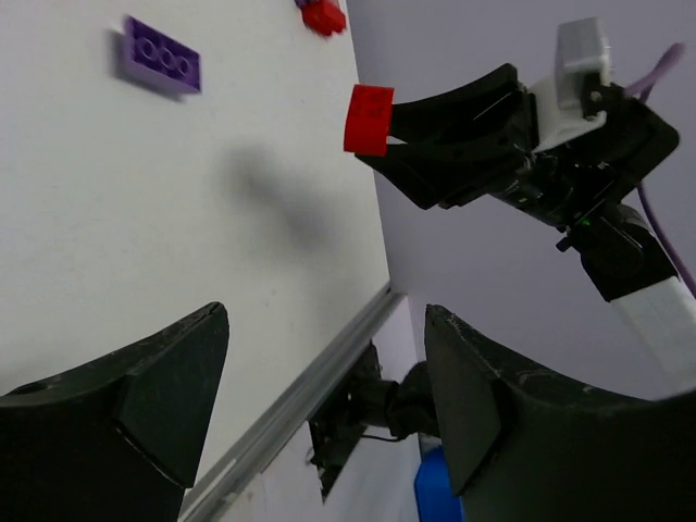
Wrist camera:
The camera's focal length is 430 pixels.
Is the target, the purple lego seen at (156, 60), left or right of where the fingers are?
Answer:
For the purple lego seen at (156, 60), it's left.
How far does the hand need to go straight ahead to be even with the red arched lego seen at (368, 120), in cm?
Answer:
20.2cm more.
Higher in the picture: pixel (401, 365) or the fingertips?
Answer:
In the picture, the fingertips appear higher than pixel (401, 365).
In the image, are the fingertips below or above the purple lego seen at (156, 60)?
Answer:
In the image, the fingertips are below the purple lego seen at (156, 60).
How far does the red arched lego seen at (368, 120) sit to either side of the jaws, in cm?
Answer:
My estimate is 2.5cm right.
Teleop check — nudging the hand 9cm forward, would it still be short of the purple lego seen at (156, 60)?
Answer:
yes
